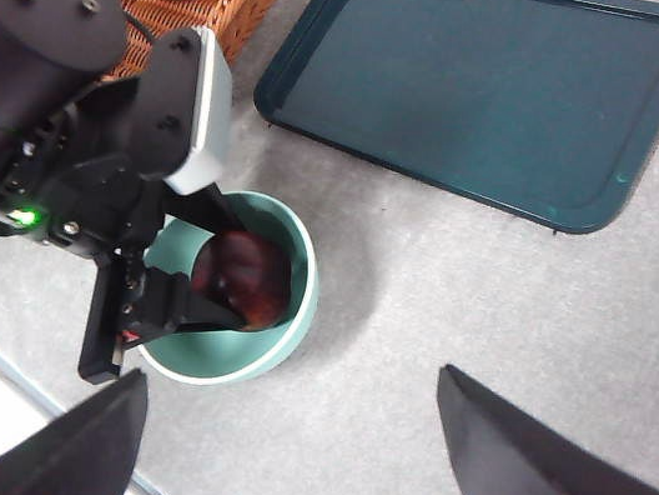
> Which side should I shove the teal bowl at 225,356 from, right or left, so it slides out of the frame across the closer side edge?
right
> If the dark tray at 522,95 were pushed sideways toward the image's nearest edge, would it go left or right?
right
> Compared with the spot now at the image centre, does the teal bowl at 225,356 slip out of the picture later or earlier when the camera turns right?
earlier
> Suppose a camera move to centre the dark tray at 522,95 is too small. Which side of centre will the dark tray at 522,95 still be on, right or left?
right
